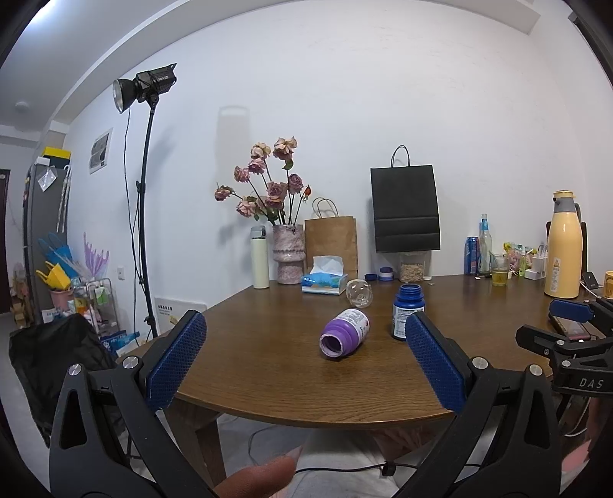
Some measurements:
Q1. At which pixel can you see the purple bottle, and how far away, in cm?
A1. 345,333, 34.0 cm

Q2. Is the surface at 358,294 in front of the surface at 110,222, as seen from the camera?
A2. Yes.

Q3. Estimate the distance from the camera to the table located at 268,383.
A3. About 28.5 cm from the camera.

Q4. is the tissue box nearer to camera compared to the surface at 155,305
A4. Yes.

